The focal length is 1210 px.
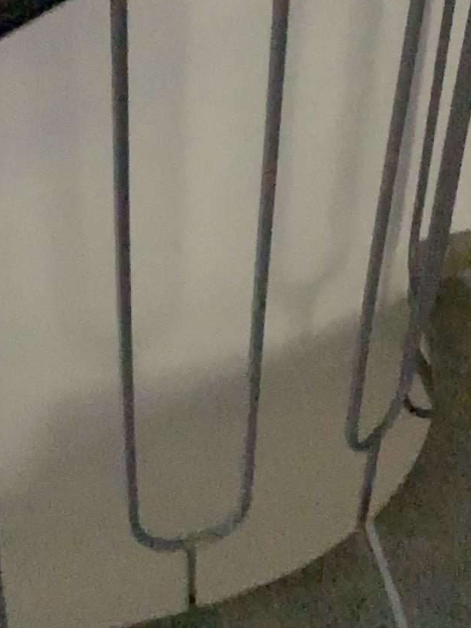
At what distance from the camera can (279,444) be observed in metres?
2.19

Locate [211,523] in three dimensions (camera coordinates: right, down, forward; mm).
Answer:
(-41, 359, 2121)

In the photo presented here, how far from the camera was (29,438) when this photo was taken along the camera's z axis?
6.39ft

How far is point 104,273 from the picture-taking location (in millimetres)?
1812

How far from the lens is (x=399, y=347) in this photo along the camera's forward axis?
183 centimetres

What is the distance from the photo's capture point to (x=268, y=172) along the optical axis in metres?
1.17

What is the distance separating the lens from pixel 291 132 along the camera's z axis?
174 cm

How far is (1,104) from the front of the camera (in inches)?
61.0

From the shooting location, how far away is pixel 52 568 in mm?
2178

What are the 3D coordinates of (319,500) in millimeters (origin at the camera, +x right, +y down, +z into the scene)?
(153, 340, 2245)

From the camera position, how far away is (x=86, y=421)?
1982mm

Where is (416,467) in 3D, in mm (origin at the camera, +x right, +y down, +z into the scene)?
(252, 212, 1714)
